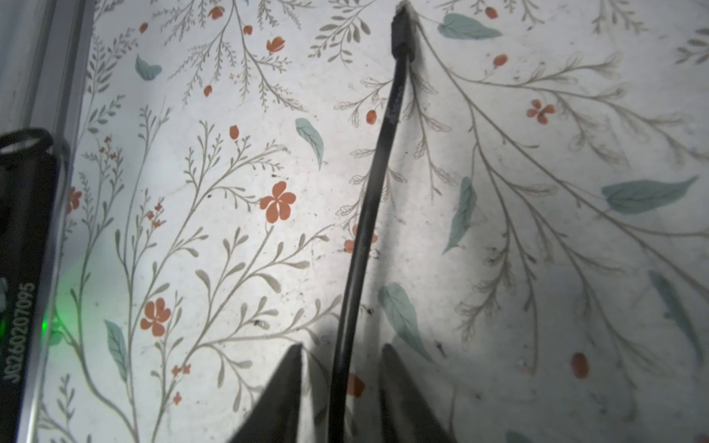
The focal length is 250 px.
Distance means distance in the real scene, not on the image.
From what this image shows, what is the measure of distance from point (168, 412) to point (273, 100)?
15.1 cm

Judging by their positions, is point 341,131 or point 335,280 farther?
point 341,131

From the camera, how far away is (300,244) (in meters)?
0.12

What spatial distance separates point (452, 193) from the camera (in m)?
0.11

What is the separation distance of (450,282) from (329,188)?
68 mm

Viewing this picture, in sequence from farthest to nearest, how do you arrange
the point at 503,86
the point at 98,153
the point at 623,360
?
1. the point at 98,153
2. the point at 503,86
3. the point at 623,360

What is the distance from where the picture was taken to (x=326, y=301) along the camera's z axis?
110mm

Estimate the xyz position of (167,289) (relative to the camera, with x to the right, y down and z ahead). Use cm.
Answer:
(-8.6, 3.4, 12.3)

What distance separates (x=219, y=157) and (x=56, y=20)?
0.692ft

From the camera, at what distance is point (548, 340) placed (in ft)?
0.31

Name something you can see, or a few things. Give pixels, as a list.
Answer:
- thin black cable [368, 199]

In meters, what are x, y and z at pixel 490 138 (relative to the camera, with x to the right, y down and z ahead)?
(0.071, -0.035, 0.119)

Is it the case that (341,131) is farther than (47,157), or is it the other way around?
(47,157)

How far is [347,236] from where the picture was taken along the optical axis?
4.59 inches

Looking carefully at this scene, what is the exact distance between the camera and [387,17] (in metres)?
0.15

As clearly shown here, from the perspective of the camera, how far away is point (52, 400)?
117 mm

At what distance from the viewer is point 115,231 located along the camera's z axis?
137 mm

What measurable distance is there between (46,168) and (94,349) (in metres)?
0.11
